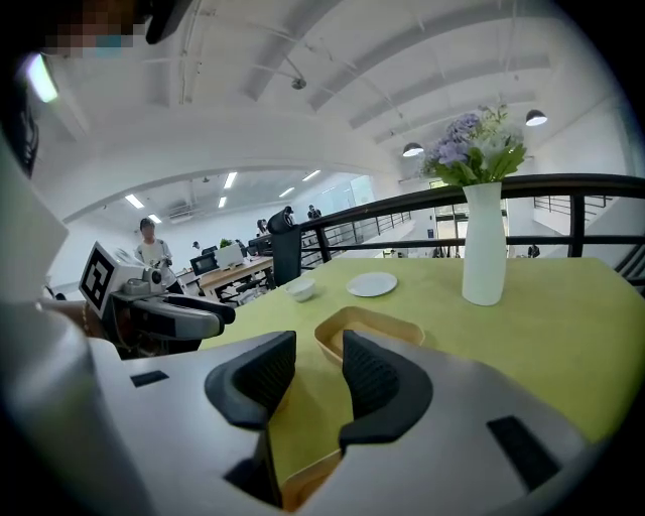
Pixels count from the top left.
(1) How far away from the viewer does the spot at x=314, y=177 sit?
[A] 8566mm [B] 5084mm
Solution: B
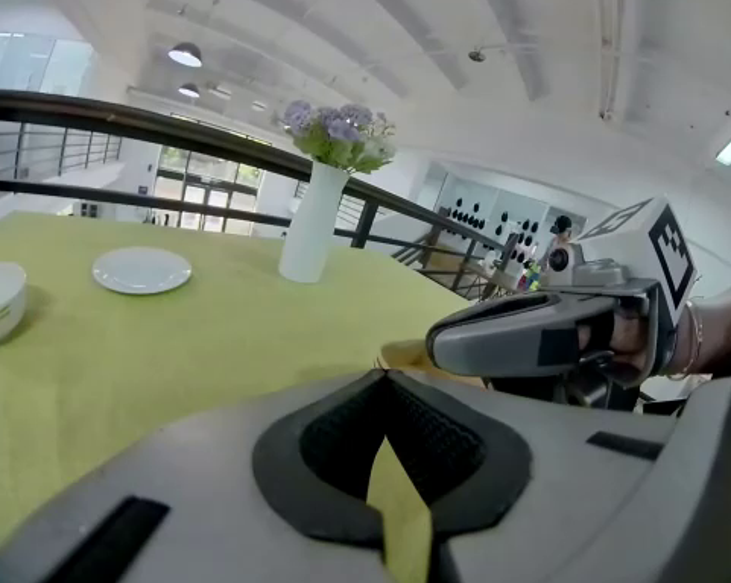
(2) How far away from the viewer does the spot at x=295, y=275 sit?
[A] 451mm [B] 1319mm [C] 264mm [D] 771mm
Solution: A
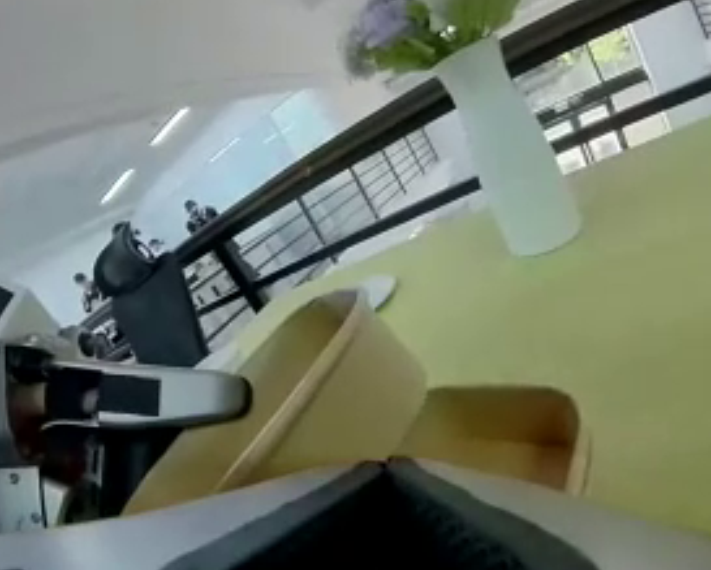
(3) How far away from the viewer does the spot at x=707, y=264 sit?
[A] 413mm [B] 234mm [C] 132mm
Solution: B
